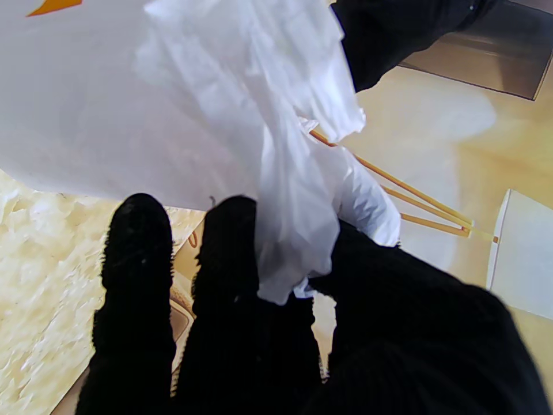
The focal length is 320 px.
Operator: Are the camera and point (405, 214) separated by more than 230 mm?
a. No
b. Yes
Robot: b
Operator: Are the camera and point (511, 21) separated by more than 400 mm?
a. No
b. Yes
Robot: b
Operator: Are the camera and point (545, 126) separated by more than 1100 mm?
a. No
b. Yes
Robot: a
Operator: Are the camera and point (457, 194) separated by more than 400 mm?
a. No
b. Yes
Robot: b
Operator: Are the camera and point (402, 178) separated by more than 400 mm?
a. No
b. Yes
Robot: b
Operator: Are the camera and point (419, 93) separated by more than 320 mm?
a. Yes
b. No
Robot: a
